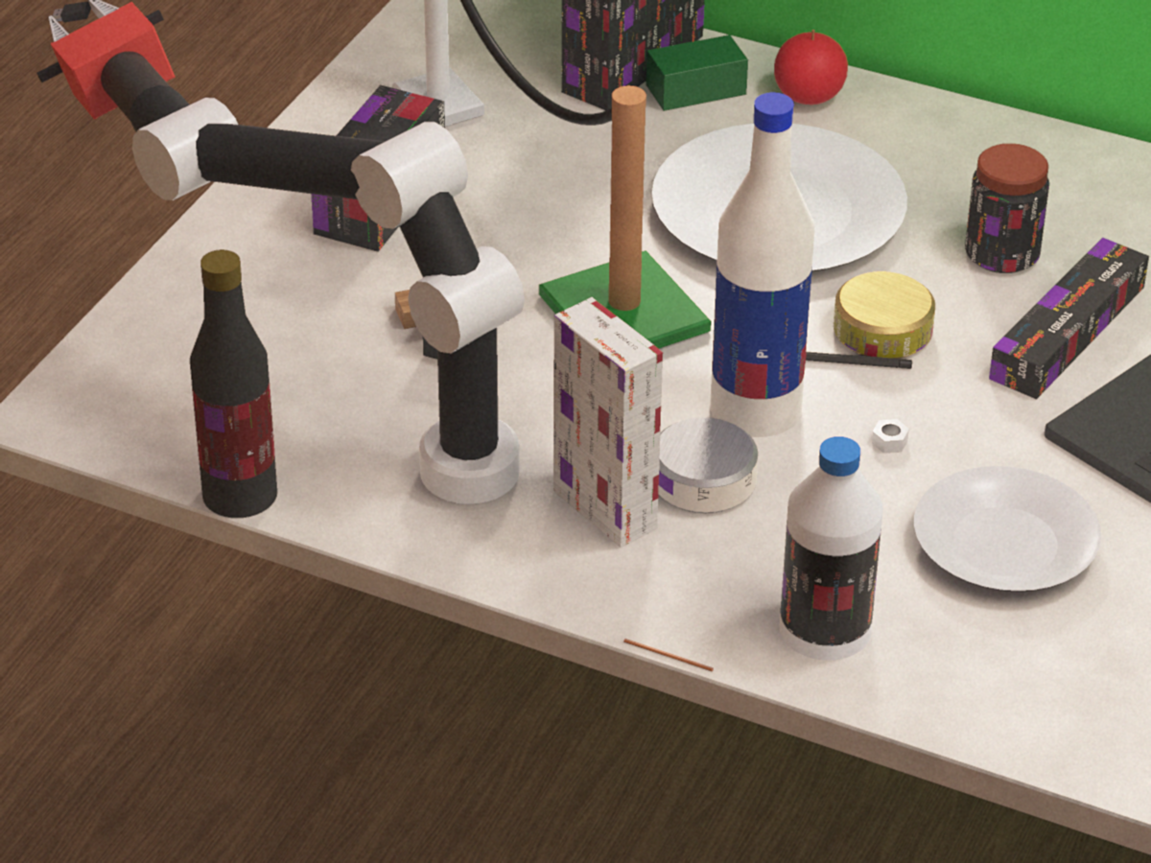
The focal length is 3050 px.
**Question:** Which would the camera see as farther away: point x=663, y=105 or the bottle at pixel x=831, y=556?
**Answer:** Point x=663, y=105

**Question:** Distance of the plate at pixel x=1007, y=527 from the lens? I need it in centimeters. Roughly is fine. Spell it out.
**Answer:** Two hundred forty centimetres

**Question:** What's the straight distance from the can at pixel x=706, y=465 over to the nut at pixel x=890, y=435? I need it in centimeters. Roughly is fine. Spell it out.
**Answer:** Eighteen centimetres

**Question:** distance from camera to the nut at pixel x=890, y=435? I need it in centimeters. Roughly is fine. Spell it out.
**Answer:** Two hundred forty-nine centimetres

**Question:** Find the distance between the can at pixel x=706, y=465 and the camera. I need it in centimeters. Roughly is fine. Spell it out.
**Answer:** Two hundred forty-one centimetres

